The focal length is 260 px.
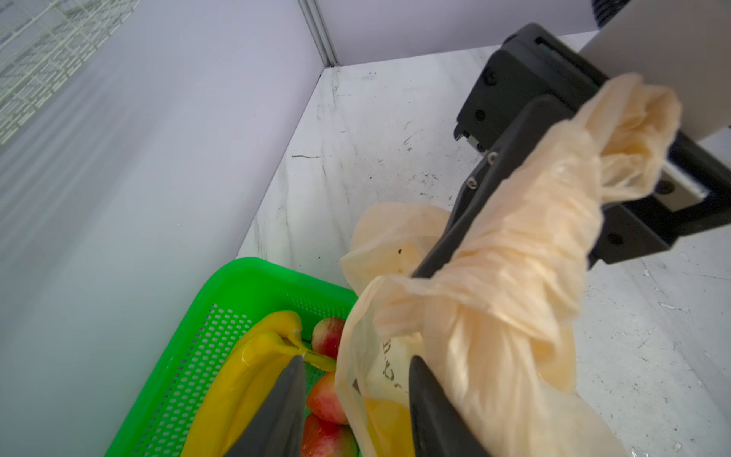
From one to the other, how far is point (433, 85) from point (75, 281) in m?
0.616

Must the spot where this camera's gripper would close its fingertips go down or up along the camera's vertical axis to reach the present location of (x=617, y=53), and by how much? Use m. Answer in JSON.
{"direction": "up", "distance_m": 0.109}

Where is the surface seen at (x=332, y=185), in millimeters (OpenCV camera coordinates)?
(-49, -68, 474)

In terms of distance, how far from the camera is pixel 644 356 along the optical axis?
0.249 metres

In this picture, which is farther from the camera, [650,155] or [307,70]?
[307,70]

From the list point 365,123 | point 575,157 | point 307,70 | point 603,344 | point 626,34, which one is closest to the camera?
point 575,157

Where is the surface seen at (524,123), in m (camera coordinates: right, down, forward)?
(0.062, -0.035, 0.096)

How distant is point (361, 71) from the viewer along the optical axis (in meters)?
0.613

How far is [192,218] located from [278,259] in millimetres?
146

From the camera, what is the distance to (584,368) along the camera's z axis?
0.849ft

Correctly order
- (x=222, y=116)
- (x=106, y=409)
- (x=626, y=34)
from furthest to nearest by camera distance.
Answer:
(x=222, y=116) > (x=106, y=409) > (x=626, y=34)

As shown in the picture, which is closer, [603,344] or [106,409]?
[603,344]

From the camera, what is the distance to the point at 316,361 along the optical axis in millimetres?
256

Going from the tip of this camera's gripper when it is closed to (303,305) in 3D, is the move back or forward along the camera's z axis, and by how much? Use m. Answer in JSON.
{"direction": "forward", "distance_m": 0.234}

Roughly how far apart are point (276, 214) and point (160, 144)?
194 millimetres

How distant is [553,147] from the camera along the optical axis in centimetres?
6.8

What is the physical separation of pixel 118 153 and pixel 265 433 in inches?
15.78

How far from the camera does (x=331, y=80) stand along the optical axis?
63.3cm

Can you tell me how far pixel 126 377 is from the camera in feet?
1.134

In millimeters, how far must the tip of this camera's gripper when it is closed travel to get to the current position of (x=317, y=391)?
209

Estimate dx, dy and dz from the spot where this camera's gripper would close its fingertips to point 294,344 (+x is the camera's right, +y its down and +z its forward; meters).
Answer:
(-0.071, 0.074, 0.193)

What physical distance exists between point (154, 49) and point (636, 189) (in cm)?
49.1

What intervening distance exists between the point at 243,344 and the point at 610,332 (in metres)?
0.400

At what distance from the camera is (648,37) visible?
0.083m

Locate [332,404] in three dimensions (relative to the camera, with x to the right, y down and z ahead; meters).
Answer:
(-0.026, 0.165, 0.254)

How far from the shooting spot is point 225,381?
0.946ft

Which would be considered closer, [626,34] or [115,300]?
[626,34]
